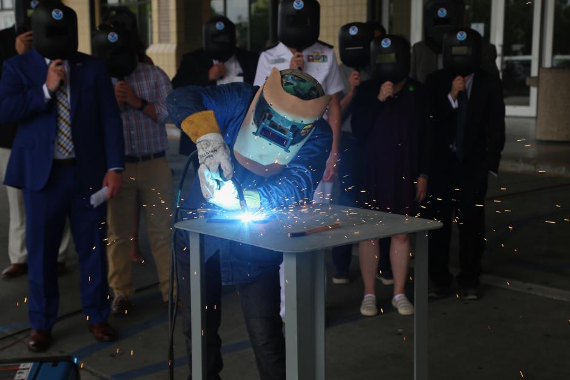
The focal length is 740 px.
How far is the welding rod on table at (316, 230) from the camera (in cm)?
267.8
